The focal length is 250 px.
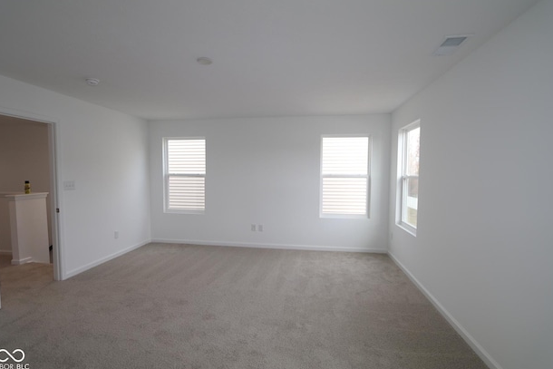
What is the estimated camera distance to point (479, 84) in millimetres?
2091

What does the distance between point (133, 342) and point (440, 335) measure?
2.67m

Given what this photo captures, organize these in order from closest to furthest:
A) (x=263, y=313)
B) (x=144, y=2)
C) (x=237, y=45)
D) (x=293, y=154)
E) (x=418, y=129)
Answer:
(x=144, y=2), (x=237, y=45), (x=263, y=313), (x=418, y=129), (x=293, y=154)

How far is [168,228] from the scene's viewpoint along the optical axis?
5.13 metres

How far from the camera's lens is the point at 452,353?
6.75 feet

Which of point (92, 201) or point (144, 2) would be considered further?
point (92, 201)

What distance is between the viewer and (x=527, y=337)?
1.61m

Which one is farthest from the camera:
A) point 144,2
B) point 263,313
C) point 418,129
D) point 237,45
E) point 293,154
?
point 293,154

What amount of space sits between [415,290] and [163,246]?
429 cm

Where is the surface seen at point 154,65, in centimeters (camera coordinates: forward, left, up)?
(239, 117, 114)

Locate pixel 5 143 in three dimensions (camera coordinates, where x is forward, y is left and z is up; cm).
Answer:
(498, 545, 82)

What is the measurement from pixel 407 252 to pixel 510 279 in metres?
1.89

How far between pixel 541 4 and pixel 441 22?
50 cm

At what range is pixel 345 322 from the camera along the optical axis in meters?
2.46

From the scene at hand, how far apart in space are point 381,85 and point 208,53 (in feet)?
6.52

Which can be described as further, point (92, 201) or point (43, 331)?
point (92, 201)

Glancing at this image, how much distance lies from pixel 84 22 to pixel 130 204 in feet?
11.5

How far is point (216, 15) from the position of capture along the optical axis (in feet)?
5.36

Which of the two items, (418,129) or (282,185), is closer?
(418,129)

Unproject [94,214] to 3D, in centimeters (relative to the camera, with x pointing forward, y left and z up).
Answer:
(382, 279, -46)

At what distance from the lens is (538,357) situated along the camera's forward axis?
5.02ft

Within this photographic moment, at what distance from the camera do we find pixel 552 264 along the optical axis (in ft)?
4.75

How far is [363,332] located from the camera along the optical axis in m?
2.31
